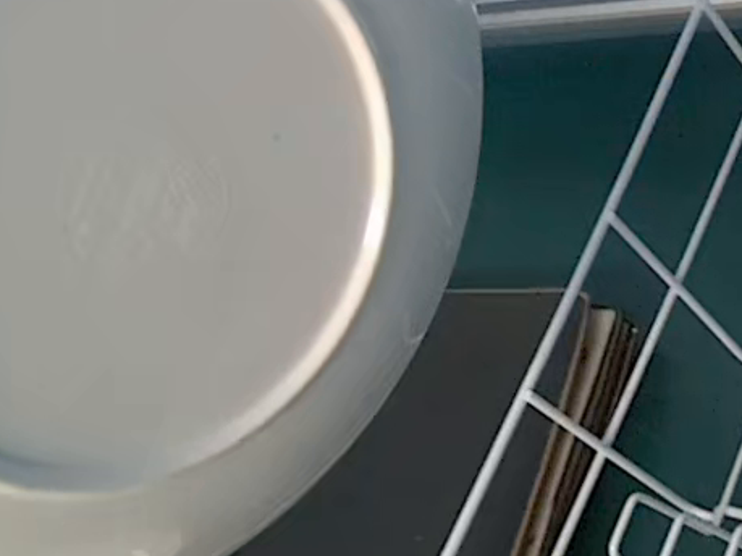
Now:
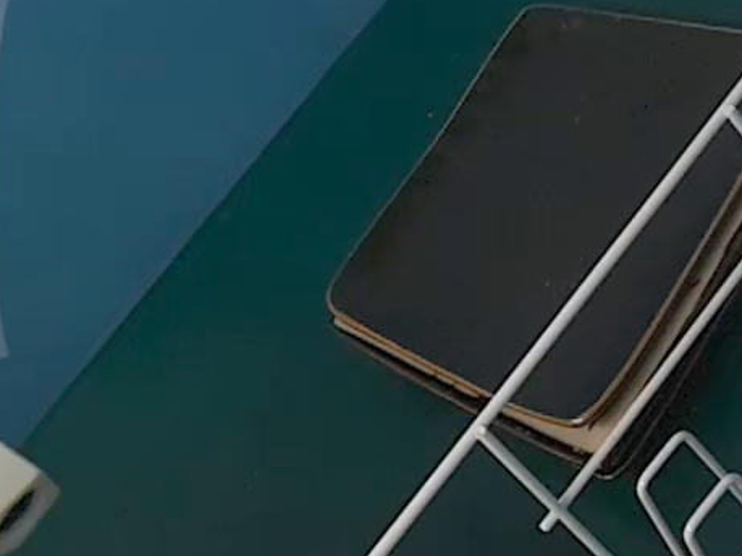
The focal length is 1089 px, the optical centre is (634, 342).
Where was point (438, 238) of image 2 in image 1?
[279, 548]
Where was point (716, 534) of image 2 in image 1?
out of view
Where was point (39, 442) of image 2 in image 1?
out of view
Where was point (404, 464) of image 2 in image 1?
out of view
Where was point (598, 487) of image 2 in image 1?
out of view
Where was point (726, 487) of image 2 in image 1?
out of view
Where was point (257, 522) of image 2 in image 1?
out of view
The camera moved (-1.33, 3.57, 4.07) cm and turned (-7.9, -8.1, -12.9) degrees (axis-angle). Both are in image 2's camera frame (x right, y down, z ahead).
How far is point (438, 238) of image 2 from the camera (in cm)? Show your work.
Same point in image 1: (279, 548)
Lens distortion: small, but non-square pixels can throw off triangulation
Estimated depth ≈ 56.2 cm
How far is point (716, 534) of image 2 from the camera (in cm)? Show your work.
Same point in image 1: out of view, so can't triangulate
Estimated depth ≈ 43.6 cm
